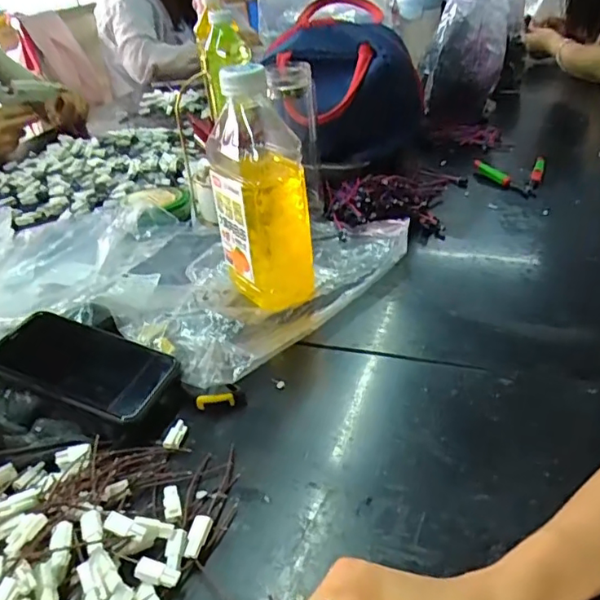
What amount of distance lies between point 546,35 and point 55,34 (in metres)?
1.62

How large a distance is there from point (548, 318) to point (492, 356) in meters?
0.08

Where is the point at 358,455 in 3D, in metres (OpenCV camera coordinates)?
(0.042, 0.113, 0.400)

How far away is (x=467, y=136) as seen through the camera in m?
0.95

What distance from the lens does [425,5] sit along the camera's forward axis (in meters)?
1.02

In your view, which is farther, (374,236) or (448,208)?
(448,208)

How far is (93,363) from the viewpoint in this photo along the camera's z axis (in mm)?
452

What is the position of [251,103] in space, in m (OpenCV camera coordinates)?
(-0.045, -0.182, 0.509)

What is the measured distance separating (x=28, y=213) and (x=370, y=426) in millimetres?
668

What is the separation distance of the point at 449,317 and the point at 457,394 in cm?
11.1

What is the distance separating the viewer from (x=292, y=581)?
328 mm

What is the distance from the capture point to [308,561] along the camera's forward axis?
338 millimetres

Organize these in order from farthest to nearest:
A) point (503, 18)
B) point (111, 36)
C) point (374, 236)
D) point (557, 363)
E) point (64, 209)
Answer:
1. point (111, 36)
2. point (503, 18)
3. point (64, 209)
4. point (374, 236)
5. point (557, 363)

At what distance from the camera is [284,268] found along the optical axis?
1.786ft

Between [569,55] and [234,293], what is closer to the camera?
[234,293]

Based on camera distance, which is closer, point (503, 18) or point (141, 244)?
point (141, 244)

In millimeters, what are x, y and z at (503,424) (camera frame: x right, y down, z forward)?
(153, 94, 415)

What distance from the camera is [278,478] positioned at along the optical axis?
39.3cm

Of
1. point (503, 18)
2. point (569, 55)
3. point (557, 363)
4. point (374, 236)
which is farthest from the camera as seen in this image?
point (569, 55)

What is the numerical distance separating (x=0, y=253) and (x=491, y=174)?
0.68 m

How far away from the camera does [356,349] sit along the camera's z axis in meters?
0.51

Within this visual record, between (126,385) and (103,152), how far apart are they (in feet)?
2.14

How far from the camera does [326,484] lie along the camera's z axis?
1.260 feet
